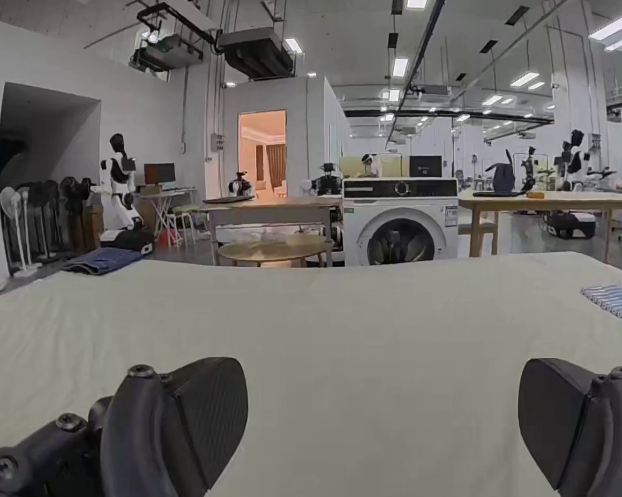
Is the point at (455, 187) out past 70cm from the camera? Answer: yep
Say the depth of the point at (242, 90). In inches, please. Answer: Roughly 234.1in.
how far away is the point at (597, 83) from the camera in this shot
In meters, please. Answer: Around 3.456m.
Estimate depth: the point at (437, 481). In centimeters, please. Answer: About 23.7cm.
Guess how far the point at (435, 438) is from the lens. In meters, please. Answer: The depth is 0.295m.
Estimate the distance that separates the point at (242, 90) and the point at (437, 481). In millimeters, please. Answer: Close to 6935mm.
